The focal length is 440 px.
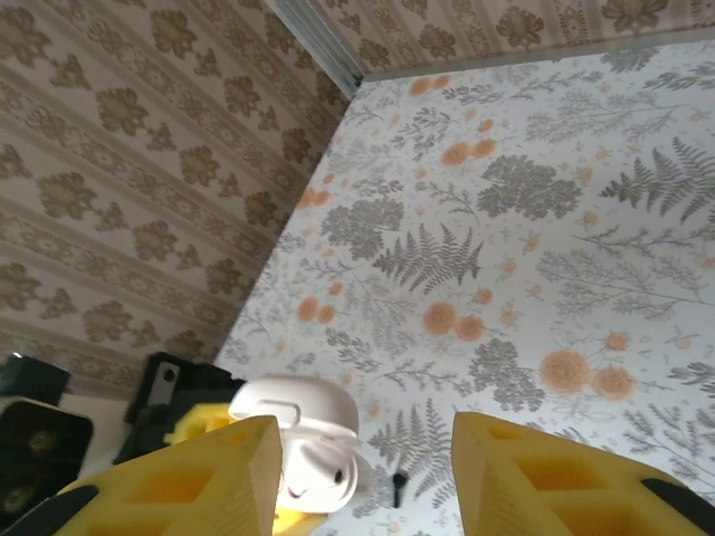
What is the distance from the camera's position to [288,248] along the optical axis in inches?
28.91

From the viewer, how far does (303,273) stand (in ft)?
2.243

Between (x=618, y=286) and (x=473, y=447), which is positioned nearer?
(x=473, y=447)

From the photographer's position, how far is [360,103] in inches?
31.38

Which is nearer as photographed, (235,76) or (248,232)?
(235,76)

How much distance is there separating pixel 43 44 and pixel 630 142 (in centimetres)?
70.8

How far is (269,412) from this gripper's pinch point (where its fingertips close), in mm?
50

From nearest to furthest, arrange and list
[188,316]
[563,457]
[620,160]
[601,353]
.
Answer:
[563,457] < [601,353] < [620,160] < [188,316]

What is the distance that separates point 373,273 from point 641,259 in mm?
313

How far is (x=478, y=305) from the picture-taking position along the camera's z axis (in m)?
0.488

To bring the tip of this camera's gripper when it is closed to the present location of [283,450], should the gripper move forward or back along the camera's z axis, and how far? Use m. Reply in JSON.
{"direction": "forward", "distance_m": 0.039}

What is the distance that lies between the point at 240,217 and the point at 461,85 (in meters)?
0.431

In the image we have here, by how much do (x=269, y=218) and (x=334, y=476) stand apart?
73.1cm

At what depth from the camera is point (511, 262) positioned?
486 millimetres

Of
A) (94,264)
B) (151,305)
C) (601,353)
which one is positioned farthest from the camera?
(151,305)

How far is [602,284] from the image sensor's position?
42.0 cm

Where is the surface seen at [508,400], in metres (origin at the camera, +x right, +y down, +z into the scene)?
(0.145, 0.130, 0.425)

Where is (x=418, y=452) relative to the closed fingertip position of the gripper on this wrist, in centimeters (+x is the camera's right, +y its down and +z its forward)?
(5.9, 15.8, 36.2)

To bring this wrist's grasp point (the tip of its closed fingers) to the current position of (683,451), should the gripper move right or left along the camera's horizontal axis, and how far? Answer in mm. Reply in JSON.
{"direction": "right", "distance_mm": 249}

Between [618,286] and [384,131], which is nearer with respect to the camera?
[618,286]

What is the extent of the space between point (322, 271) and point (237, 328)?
0.184 metres

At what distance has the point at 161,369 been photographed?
0.696ft

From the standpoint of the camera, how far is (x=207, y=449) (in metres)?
0.074

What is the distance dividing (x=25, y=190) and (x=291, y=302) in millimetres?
379

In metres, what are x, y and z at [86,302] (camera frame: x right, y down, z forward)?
(-0.402, 0.050, 0.634)

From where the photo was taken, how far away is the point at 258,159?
2.572 ft

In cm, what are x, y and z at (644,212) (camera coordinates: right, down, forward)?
(28.0, -5.4, 42.6)
